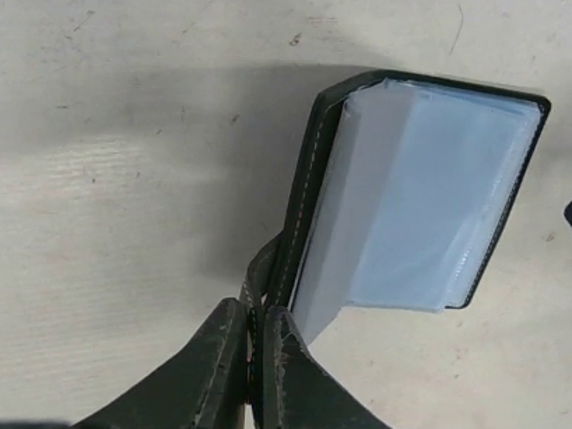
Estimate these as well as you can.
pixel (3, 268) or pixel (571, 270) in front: Pixel (3, 268)
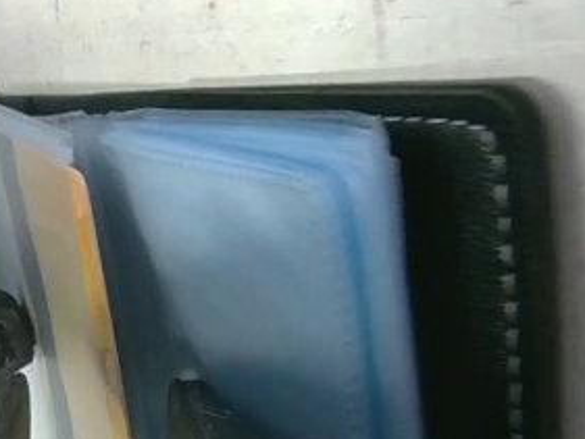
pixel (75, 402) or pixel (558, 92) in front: Pixel (558, 92)
